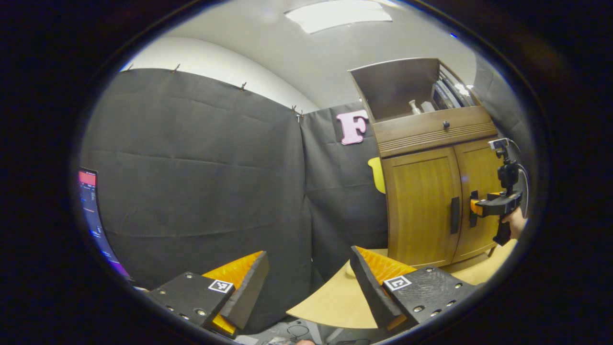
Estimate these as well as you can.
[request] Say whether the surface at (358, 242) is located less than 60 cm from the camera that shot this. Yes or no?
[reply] no
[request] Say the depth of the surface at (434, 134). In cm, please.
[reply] 34.5 cm
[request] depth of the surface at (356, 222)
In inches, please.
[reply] 39.2 in
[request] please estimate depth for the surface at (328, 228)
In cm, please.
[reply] 109.3 cm
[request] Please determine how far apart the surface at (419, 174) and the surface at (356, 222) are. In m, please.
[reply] 0.734 m
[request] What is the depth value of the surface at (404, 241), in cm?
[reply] 36.8 cm
